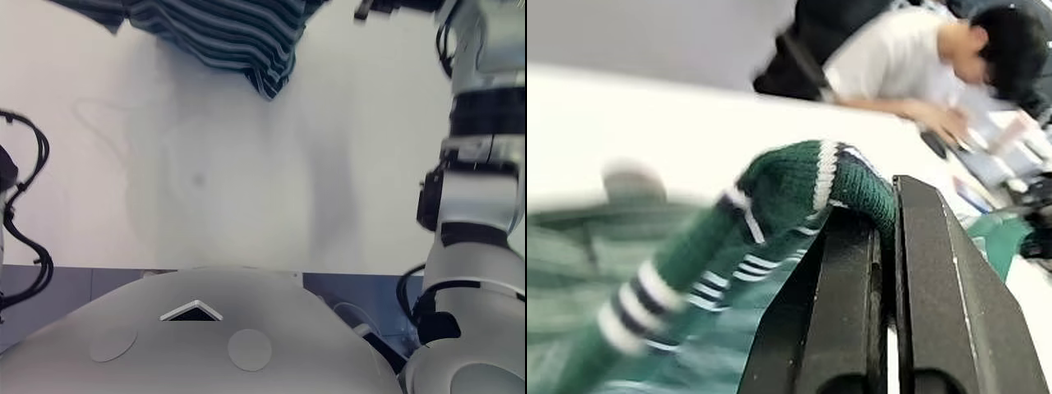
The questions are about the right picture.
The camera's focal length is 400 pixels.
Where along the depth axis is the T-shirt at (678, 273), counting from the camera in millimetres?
The scene depth at the T-shirt at (678, 273) is 85 millimeters.
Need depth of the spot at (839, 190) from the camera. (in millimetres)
The depth of the spot at (839, 190) is 71 millimeters.
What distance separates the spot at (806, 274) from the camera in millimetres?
From the lens, the spot at (806, 274) is about 67 millimeters away.
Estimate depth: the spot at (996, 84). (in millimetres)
The distance from the camera to the spot at (996, 84) comes out to 899 millimeters.
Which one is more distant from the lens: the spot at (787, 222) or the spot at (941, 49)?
Depth comparison of the spot at (787, 222) and the spot at (941, 49): the farther is the spot at (941, 49).
